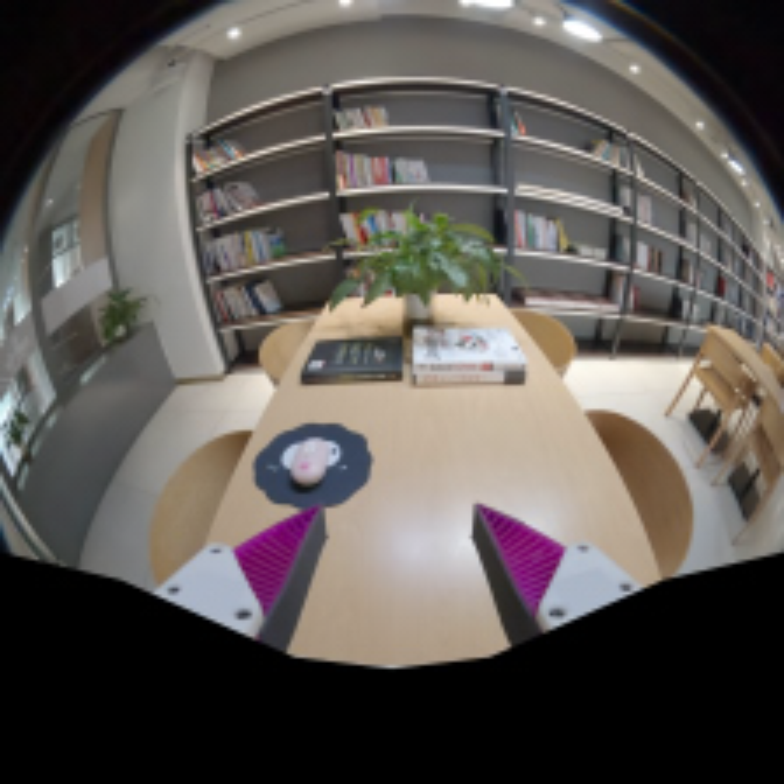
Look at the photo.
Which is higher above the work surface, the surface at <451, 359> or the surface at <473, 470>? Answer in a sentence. The surface at <451, 359> is higher.
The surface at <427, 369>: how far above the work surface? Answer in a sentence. It's 4 cm up.
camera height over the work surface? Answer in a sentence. It's 39 cm up.
